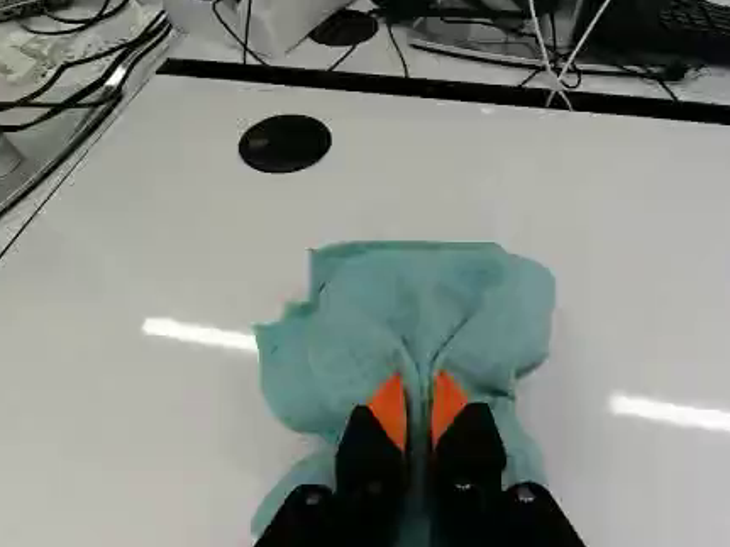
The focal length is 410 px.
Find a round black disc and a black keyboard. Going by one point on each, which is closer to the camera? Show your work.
Round black disc: pixel (288, 143), depth ≈ 39.6 cm
Black keyboard: pixel (642, 27), depth ≈ 43.8 cm
Depths: 39.6 < 43.8
Closer: round black disc
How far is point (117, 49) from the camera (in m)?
0.542
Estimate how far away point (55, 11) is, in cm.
64.0
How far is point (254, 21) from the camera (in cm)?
43.2
